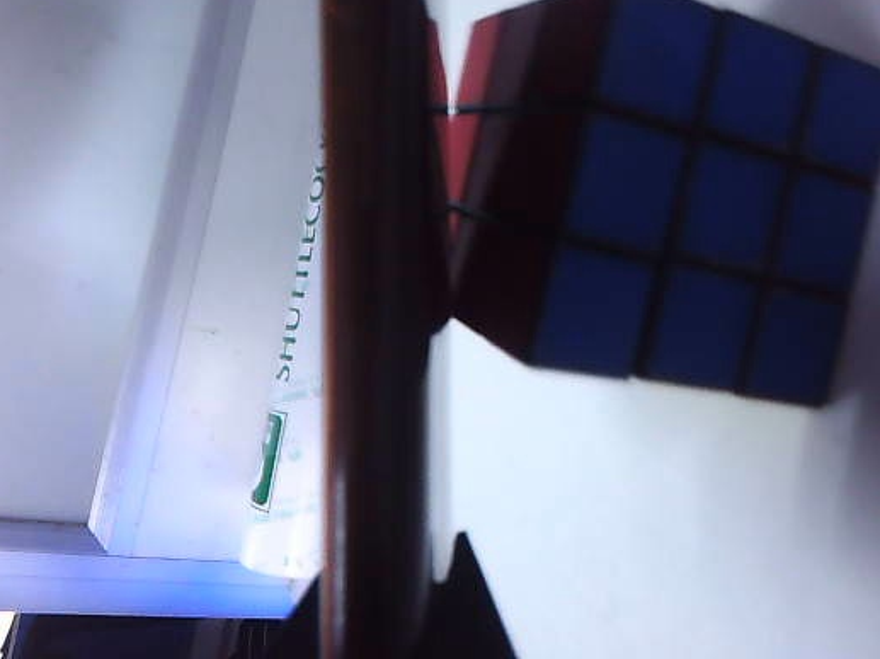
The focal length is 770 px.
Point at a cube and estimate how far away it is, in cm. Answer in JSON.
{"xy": [664, 160], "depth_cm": 11.4}
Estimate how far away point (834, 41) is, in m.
0.147
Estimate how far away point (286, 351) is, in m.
0.541
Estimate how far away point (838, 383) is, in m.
0.131
